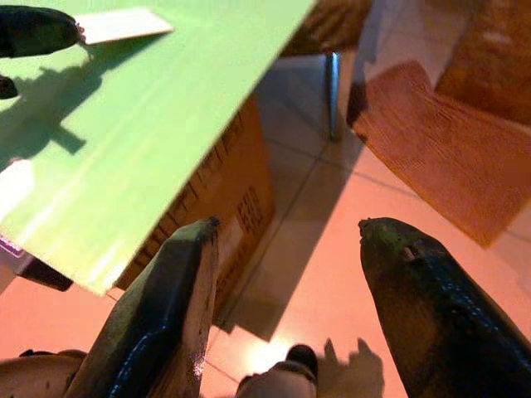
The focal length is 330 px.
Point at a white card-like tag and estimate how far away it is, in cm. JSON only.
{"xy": [129, 22], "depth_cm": 30.2}
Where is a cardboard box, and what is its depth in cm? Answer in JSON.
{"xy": [218, 195], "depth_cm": 50.3}
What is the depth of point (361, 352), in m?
0.668
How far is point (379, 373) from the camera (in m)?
0.648
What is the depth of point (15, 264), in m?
0.224
